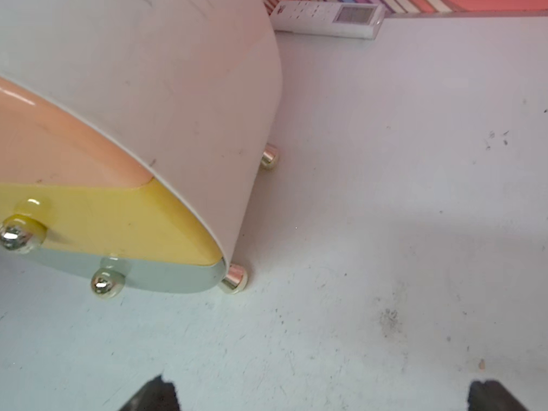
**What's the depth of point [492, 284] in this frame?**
269 mm

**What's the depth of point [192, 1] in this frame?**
218 mm

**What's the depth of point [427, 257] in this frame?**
296 mm

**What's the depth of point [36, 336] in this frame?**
387 mm

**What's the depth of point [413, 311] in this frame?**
280 mm

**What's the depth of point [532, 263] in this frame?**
266 mm

